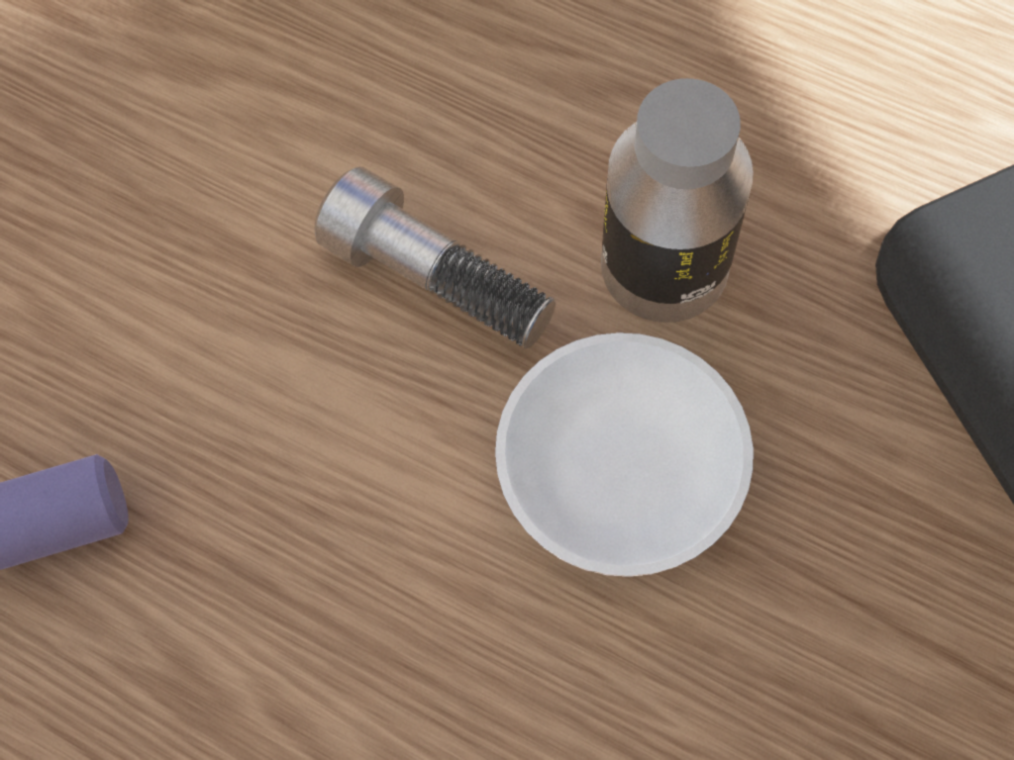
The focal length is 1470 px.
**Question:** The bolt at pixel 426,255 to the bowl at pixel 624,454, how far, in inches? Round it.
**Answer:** 4

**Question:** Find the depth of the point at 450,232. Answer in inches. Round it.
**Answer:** 20

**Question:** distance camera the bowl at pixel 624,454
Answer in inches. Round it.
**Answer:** 19

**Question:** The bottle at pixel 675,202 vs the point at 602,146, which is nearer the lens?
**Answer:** bottle at pixel 675,202

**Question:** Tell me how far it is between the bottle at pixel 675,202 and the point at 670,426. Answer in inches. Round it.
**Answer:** 3

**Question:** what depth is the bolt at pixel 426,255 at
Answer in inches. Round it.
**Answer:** 19

